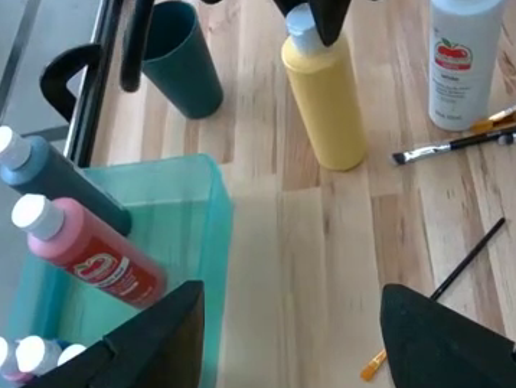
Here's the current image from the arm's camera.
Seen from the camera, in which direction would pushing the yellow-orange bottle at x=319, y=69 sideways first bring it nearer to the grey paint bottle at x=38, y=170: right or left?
Left
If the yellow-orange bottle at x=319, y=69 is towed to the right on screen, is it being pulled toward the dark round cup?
No
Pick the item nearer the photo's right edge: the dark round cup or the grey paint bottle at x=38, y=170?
The dark round cup
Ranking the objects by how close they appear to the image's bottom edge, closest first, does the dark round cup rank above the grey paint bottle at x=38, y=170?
No
